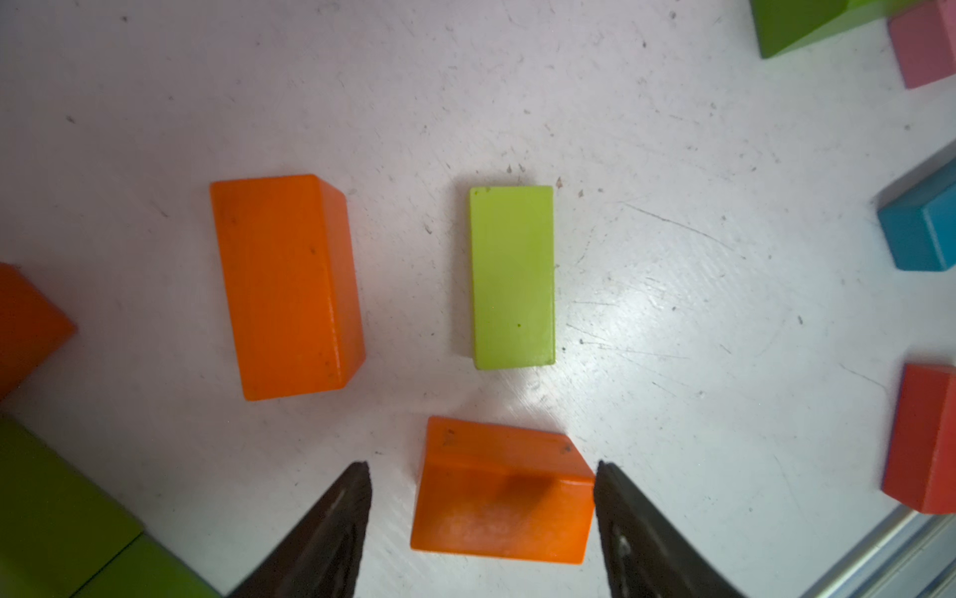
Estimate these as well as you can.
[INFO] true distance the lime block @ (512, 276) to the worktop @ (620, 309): 5.3 cm
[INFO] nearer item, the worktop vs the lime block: The lime block
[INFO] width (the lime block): 2.9 cm
